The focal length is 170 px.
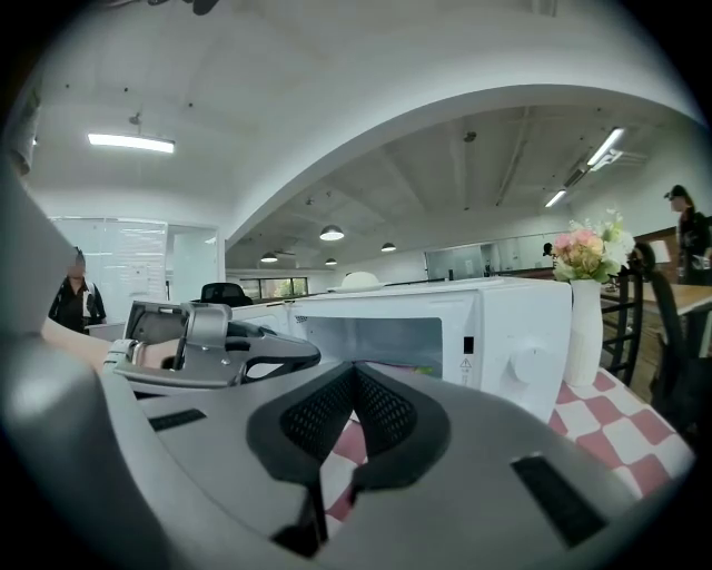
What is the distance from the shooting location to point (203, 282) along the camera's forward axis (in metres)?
2.471

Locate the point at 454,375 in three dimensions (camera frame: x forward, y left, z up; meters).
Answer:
(0.180, -0.125, -0.119)

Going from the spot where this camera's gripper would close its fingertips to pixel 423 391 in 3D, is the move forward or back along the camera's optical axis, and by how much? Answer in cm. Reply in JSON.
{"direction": "back", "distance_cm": 3.9}

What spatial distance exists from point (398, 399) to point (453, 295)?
15.4 centimetres

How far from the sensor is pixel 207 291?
90.4cm

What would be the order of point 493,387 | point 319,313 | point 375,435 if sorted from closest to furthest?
point 375,435 < point 493,387 < point 319,313

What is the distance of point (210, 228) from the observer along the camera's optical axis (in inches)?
96.82

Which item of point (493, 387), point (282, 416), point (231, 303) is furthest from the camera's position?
point (231, 303)

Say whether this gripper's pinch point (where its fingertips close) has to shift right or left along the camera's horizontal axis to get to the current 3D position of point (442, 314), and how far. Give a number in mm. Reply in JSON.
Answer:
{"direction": "right", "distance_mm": 111}

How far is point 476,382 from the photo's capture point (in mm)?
152

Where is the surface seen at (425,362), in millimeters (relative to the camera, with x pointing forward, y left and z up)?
(395, -180, -208)

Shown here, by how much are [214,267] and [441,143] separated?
14.864 feet

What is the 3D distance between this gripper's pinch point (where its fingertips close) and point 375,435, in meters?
0.050

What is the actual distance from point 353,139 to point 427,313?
4.784 ft

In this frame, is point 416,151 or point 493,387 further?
point 416,151

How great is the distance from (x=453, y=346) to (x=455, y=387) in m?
0.138

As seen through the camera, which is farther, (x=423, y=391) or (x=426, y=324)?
(x=426, y=324)

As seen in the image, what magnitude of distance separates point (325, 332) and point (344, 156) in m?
1.475

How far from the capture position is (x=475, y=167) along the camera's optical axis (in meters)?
2.479

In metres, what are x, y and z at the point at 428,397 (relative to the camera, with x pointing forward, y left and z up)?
(0.062, -0.032, -0.051)

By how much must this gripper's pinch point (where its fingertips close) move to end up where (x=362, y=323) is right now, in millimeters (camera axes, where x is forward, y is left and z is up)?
(438, -26, -82)

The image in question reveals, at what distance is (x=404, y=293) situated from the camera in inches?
8.39

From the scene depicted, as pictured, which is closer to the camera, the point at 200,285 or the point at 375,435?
the point at 375,435

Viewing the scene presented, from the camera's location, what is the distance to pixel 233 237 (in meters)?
2.616

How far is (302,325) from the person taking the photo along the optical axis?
348mm

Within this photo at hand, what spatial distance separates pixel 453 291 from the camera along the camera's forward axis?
0.593ft
